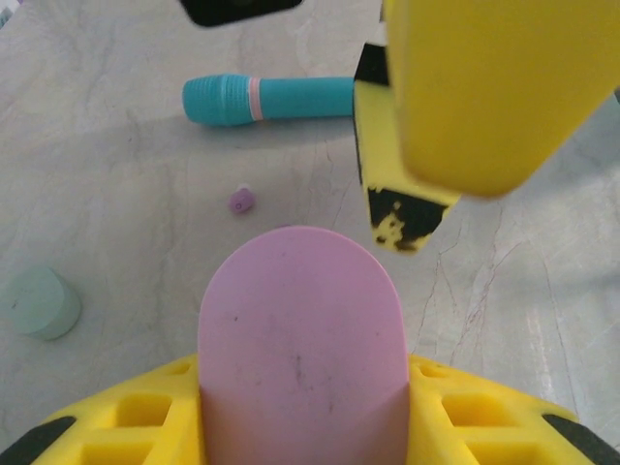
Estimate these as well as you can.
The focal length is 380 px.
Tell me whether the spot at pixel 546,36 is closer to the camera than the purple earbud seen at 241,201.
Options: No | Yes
Yes
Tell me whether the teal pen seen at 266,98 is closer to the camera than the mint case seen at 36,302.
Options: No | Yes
No
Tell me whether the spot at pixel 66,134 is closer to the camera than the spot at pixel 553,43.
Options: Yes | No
No
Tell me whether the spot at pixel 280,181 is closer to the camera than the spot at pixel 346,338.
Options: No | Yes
No
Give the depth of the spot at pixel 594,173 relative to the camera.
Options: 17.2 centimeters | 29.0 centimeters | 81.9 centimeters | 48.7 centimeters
29.0 centimeters
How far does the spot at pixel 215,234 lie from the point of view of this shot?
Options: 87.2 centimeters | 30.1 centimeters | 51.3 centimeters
30.1 centimeters
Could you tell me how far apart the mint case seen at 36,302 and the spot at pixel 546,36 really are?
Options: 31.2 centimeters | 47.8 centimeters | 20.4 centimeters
31.2 centimeters
